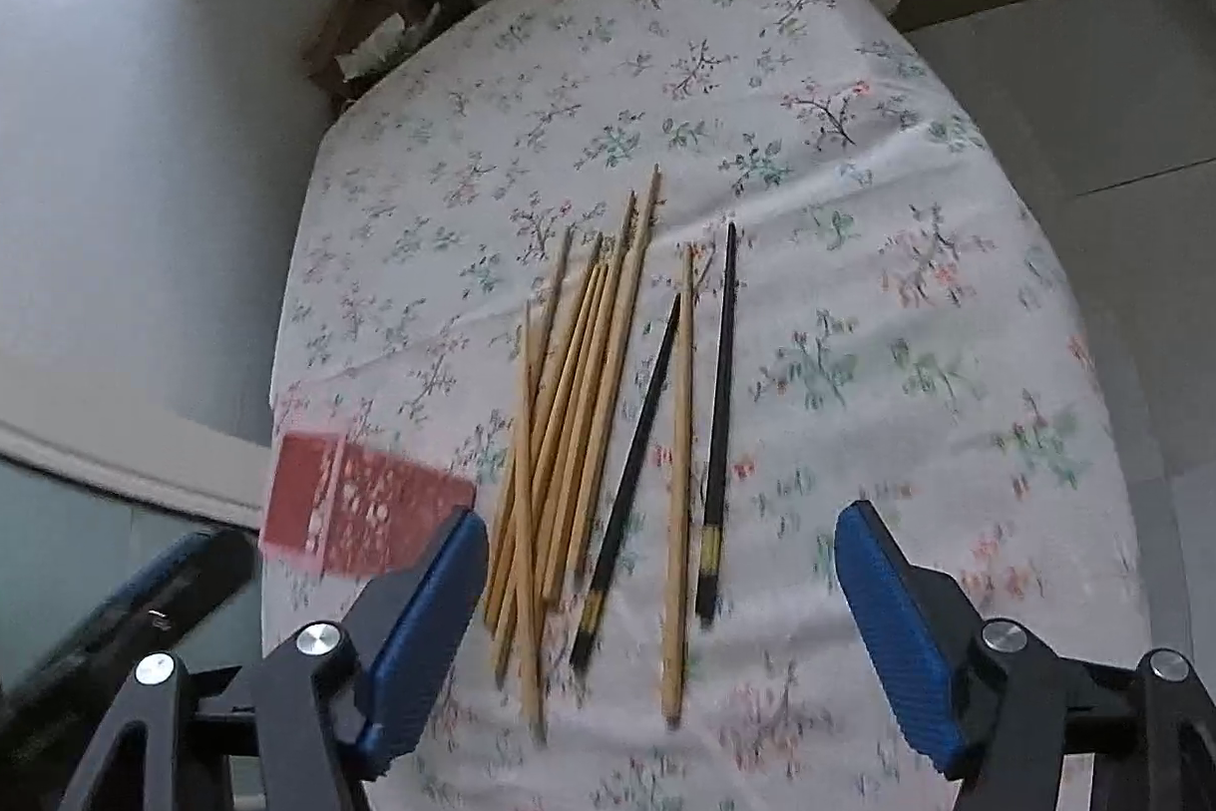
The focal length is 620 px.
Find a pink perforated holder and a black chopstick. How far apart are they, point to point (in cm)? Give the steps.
Pink perforated holder: pixel (354, 510), depth ≈ 27.4 cm
Black chopstick: pixel (593, 608), depth ≈ 28.2 cm
Difference in the image plane ≈ 12.9 cm
Depth difference = 28.2 - 27.4 = 0.8 cm
Straight-line distance = √(difference in the image plane² + depth difference²) = √(12.9² + 0.8²) = 12.9 cm
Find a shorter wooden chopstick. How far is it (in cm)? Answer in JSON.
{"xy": [675, 596], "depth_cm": 26.4}
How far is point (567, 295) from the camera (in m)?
0.37
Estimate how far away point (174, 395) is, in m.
0.51
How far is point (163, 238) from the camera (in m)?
0.52
